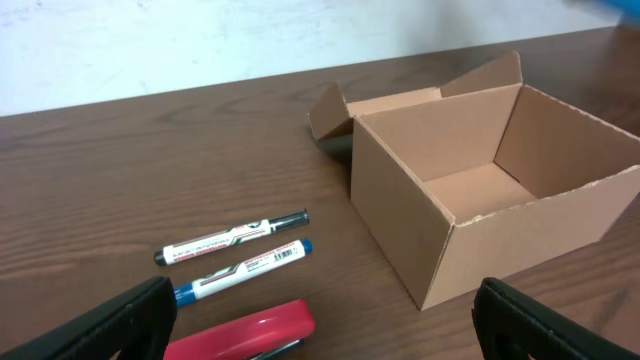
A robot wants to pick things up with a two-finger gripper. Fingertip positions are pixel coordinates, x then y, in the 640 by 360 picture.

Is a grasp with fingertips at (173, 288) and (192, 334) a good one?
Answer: No

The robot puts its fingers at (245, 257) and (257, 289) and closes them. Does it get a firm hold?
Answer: Yes

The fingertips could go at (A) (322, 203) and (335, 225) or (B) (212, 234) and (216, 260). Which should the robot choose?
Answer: B

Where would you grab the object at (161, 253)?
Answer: [[235, 220], [237, 263]]

